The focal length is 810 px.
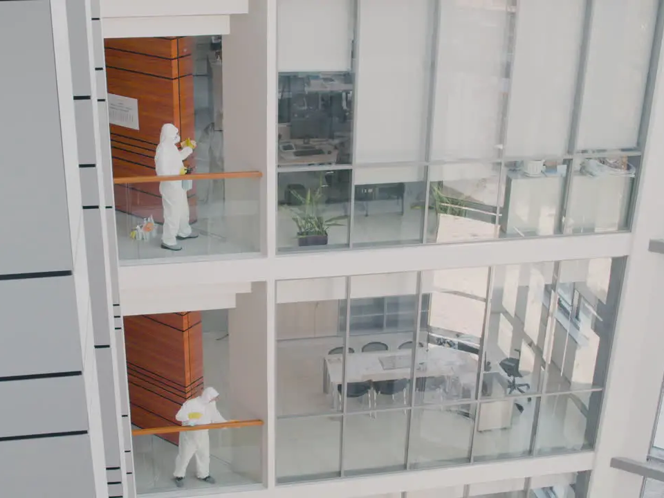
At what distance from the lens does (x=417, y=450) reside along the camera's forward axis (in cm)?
1067

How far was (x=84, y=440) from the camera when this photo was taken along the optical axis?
7.62 feet

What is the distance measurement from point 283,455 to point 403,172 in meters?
3.91

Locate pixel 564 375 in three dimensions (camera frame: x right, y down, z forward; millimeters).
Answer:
(3080, 1683, 10885)

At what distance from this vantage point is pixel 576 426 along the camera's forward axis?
11.1 meters

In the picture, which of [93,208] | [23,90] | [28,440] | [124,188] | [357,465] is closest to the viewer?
[23,90]

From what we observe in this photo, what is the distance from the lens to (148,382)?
40.1 ft

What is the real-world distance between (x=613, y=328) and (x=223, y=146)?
5.46m

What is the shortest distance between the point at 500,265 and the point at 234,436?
13.0ft

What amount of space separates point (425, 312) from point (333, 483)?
250 centimetres

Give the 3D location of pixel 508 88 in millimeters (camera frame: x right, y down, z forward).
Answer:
(2047, -1866, 9536)

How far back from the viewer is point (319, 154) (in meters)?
9.22

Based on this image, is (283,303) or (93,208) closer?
(93,208)

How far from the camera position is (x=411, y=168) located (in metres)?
9.56

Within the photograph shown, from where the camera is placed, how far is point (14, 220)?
1911mm

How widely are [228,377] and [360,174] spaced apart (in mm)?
3366

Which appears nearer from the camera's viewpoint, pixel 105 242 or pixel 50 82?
pixel 50 82

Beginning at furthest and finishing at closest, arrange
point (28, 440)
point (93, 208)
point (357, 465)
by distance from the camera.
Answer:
point (357, 465), point (93, 208), point (28, 440)

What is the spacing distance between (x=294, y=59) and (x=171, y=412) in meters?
5.97

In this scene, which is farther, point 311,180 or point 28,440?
point 311,180

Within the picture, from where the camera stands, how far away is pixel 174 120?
10.8 m

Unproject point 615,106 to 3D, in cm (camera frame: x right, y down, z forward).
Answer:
(338, -169, 982)

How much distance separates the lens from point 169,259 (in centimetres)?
916
